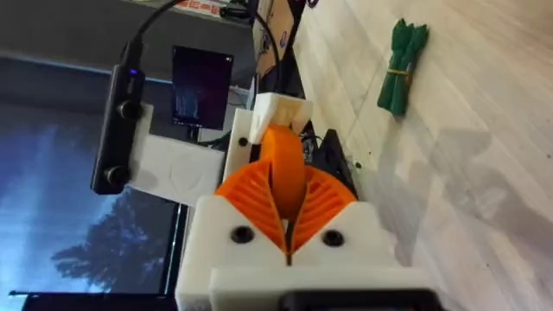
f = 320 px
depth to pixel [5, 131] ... 2.49m
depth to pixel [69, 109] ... 2.72m
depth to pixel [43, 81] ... 2.76m
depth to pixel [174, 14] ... 2.92m
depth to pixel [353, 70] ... 0.50m
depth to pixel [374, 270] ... 0.11m
